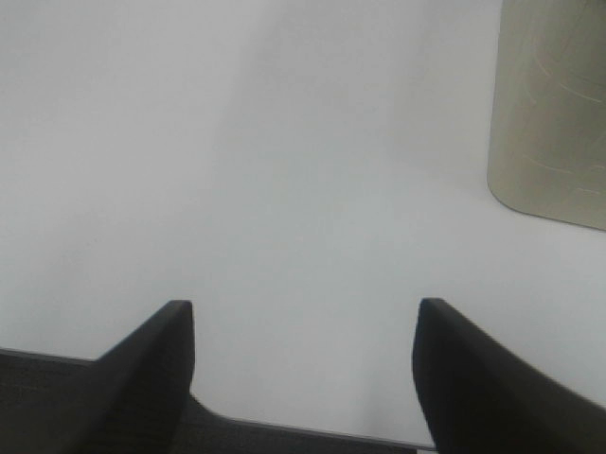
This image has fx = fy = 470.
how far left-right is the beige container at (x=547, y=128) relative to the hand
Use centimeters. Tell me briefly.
Approximately 16.1 cm to the right.
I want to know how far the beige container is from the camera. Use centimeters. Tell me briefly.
Maybe 30.6 cm.
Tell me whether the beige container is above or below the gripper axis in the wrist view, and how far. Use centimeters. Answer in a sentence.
It's 1.3 cm up.
